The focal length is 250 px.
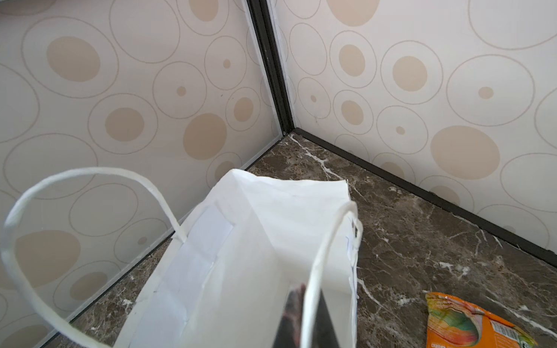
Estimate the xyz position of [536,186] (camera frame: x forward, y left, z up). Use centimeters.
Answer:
(34.0, -39.3, -1.8)

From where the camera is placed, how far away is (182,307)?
8.48 inches

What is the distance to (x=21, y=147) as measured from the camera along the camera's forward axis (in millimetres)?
398

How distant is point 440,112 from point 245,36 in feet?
1.39

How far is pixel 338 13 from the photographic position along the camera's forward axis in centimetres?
41.1

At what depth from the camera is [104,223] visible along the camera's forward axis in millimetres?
523

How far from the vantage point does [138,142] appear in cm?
49.9

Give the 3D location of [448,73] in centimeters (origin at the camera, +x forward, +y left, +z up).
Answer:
(33.9, -25.3, 14.0)

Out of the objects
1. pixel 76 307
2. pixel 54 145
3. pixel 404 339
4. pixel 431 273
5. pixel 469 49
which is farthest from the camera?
pixel 76 307

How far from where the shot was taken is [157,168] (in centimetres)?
54.6

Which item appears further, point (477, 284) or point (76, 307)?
point (76, 307)

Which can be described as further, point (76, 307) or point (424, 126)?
point (76, 307)

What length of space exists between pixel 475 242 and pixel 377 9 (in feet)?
1.29

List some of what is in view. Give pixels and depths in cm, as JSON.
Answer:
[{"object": "orange packet", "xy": [479, 341], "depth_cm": 29.3}]

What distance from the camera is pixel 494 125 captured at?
1.097 feet

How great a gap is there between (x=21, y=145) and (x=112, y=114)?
0.12 m

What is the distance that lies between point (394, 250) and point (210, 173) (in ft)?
1.46

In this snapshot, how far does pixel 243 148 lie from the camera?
68.2 centimetres
